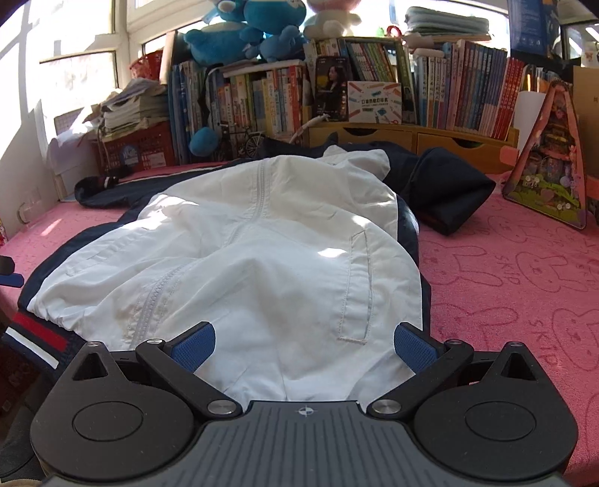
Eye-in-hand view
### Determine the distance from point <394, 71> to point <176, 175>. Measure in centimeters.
56.5 cm

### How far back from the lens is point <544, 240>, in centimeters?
29.0 cm

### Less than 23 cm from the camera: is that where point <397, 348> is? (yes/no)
yes

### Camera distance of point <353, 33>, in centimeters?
50.4 cm

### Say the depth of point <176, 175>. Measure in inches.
23.1 in

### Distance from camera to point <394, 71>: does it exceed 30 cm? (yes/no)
yes

